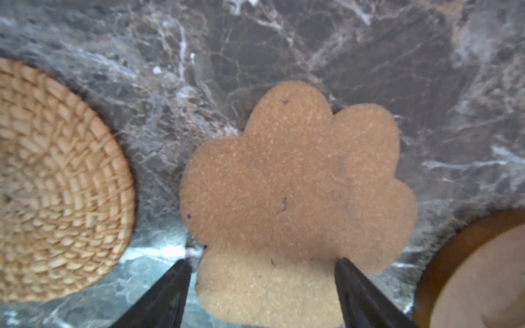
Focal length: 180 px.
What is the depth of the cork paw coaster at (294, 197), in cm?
8.7
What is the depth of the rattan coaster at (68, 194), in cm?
8.2
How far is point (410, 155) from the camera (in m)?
0.094
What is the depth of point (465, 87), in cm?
8.9
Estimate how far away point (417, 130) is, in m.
0.092
